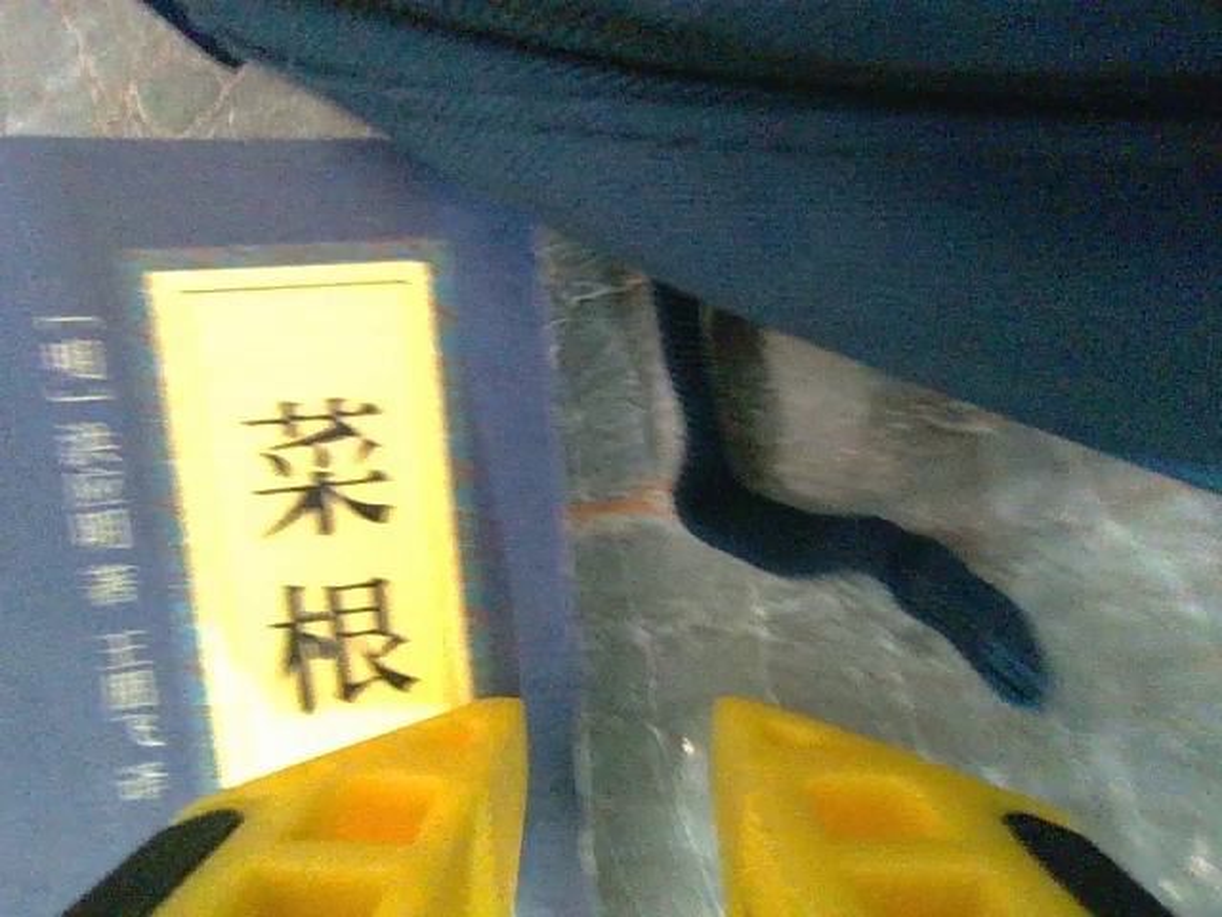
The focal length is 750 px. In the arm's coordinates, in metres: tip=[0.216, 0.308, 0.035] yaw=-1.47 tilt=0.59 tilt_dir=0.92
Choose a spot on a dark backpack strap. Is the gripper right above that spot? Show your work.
Dark backpack strap: pixel (841, 554)
Going straight down, the gripper lands at: (678, 683)
Error right in the picture ≈ 0.023 m
Error up in the picture ≈ 0.021 m
Picture right, in the arm's axes = (cos(yaw), sin(yaw)) = (cos(-1.47), sin(-1.47)) = (0.101, -0.995)
Picture up, in the arm's axes = (-sin(yaw), cos(yaw)) = (0.995, 0.101)
Move = error right × picture right + error up × picture up = 0.023 × (0.101, -0.995) + 0.021 × (0.995, 0.101) = (0.023, -0.021) m
Target = tip + move = (0.216, 0.308) + (0.023, -0.021) = (0.239, 0.287) m
Length of the move = √(0.023² + (-0.021)²) = 0.031 m
Lined up (within 0.02 m)? 0.031 ≥ 0.02, so no
